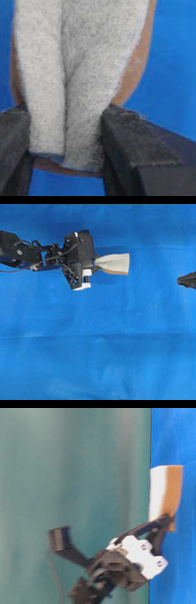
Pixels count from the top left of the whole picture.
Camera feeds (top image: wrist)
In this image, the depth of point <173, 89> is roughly 20.4 centimeters.
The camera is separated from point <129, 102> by 20.4 centimeters.
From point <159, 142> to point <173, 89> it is 9.4 centimeters.
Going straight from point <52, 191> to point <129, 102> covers 5.5 centimeters.
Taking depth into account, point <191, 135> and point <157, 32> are 9.7 centimeters apart.
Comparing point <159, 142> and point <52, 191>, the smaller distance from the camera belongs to point <159, 142>.
